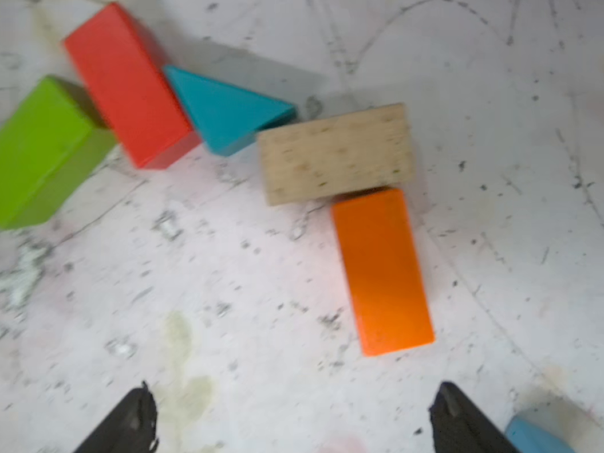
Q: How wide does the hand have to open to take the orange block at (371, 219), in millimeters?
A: 29 millimeters.
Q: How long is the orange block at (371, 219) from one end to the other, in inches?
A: 2 inches.
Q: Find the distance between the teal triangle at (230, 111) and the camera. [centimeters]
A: 16 centimeters.
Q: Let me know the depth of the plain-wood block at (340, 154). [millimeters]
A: 154 millimeters.
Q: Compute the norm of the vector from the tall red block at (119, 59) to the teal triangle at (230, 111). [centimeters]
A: 5 centimeters.
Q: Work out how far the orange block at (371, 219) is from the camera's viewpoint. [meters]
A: 0.15 meters.
